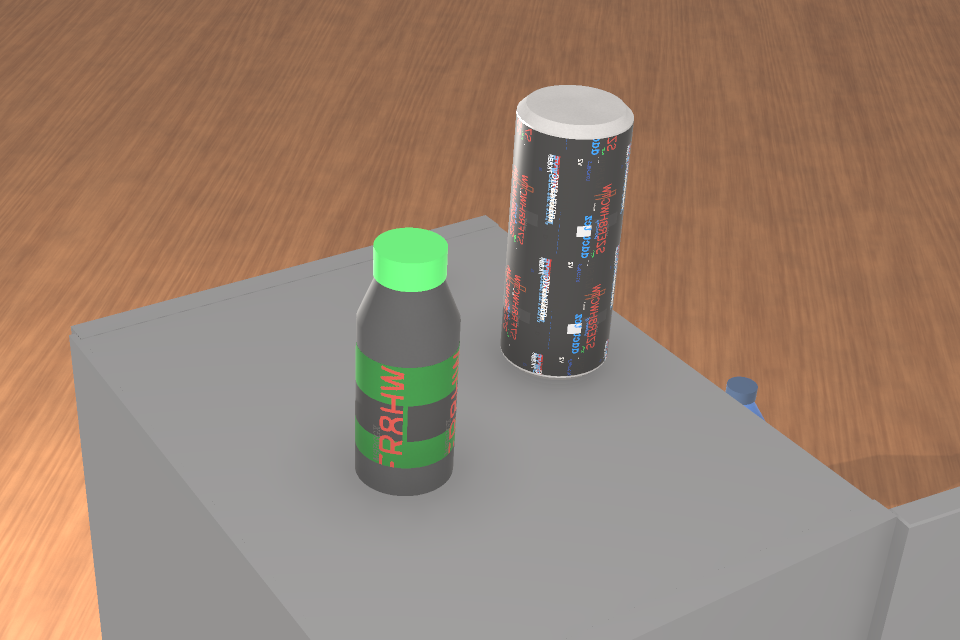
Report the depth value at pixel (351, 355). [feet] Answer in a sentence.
The estimated depth of pixel (351, 355) from the camera is 2.4 feet.
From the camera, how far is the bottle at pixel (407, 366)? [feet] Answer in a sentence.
The estimated depth of the bottle at pixel (407, 366) from the camera is 2.0 feet.
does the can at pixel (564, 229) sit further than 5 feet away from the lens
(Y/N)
N.
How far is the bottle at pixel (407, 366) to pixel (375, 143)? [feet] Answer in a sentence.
As the crow flies, the bottle at pixel (407, 366) to pixel (375, 143) is 5.5 feet.
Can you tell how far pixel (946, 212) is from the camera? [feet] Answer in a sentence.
The distance between the lens and pixel (946, 212) is 7.1 feet.
